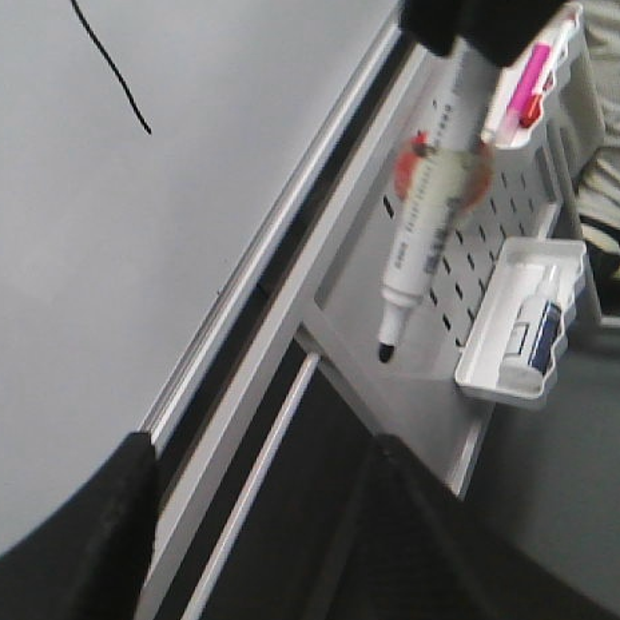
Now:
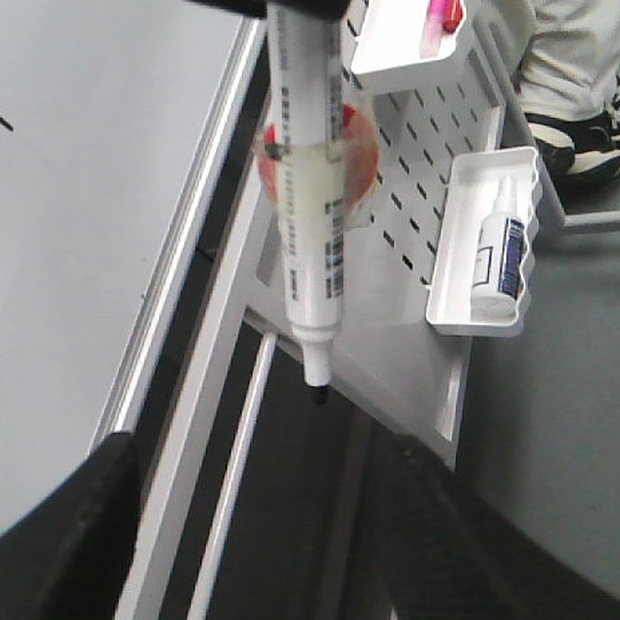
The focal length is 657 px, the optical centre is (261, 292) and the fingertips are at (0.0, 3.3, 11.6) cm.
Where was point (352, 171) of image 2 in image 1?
[470, 185]
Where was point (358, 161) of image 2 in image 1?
[476, 179]
